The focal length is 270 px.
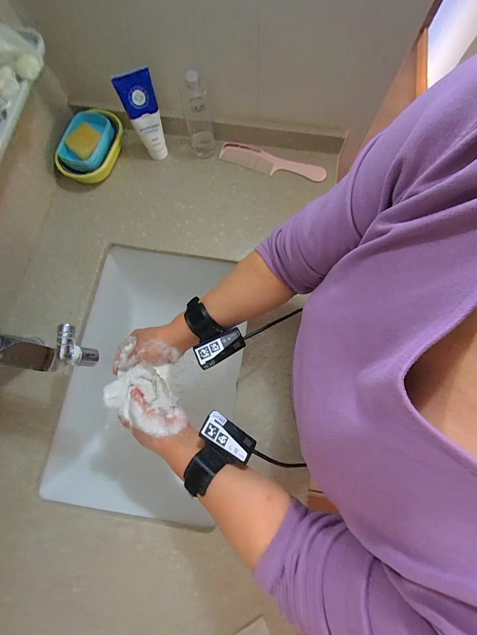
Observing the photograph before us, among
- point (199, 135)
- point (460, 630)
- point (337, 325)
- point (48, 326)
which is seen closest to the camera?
point (460, 630)

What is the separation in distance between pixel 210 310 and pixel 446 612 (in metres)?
0.32

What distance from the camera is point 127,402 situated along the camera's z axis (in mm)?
384

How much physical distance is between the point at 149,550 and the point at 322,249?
19.07 inches

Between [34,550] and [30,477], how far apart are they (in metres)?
0.10

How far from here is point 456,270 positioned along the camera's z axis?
0.489ft

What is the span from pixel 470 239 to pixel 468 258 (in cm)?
1.1

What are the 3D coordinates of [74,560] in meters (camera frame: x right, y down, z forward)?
(-0.247, 0.366, 0.400)

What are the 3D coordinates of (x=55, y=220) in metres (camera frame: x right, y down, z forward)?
(-0.362, -0.193, 0.528)

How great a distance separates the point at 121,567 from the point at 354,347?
47.3 cm

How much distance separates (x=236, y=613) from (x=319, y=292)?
464 millimetres

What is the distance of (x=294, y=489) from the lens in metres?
0.40

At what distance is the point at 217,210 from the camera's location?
1.721 ft

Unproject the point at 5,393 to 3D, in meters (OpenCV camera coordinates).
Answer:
(-0.391, 0.128, 0.448)

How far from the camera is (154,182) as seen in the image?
54.7 cm

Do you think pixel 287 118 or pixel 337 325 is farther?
pixel 287 118

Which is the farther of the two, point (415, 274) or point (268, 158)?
point (268, 158)

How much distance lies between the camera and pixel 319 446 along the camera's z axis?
0.785ft

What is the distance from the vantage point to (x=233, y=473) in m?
0.32

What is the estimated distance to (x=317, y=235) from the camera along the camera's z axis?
264 mm

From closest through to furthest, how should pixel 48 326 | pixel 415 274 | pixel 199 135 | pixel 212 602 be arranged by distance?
1. pixel 415 274
2. pixel 212 602
3. pixel 48 326
4. pixel 199 135

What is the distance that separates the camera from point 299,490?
1.319 ft

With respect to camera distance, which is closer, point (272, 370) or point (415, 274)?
point (415, 274)
